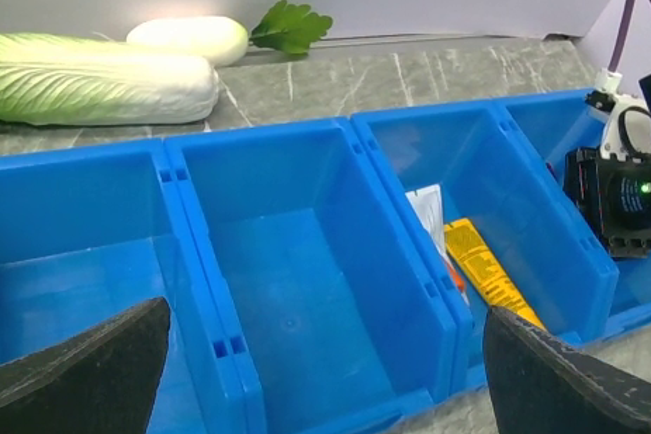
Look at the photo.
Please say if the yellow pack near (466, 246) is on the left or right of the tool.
Right.
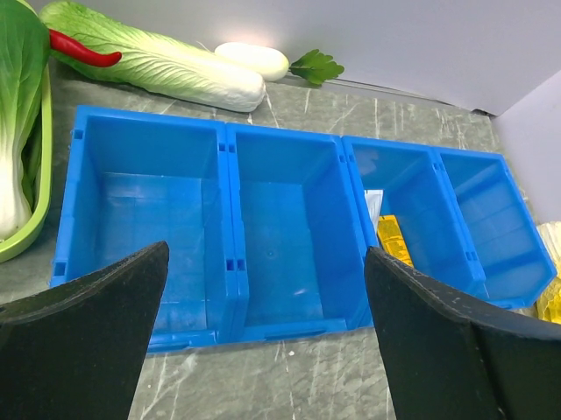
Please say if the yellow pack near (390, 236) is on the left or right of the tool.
Right.
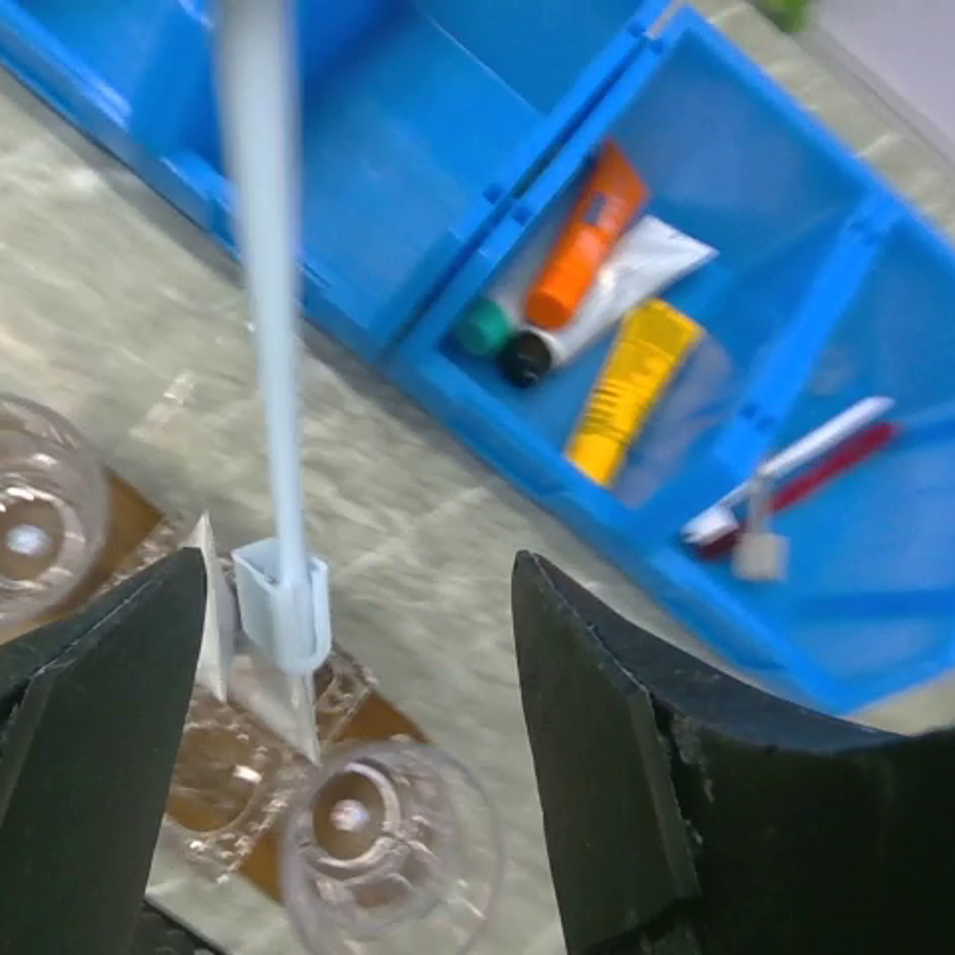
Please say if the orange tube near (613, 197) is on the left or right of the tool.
Right.
